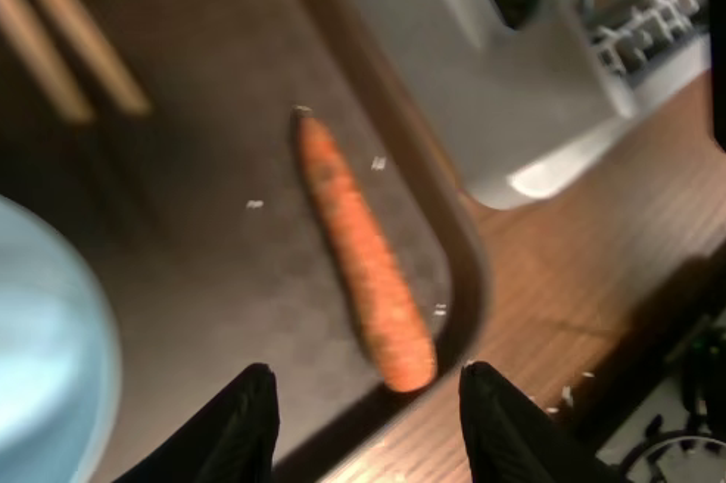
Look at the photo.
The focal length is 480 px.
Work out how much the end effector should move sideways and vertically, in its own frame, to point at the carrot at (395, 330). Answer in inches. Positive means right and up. (0.5, -2.3)
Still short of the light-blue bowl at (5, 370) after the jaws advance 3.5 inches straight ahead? No
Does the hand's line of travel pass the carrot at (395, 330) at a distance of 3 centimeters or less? No
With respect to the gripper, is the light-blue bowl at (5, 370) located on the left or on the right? left
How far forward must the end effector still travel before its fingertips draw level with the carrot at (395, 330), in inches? 3.5
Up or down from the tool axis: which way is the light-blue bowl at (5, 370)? down
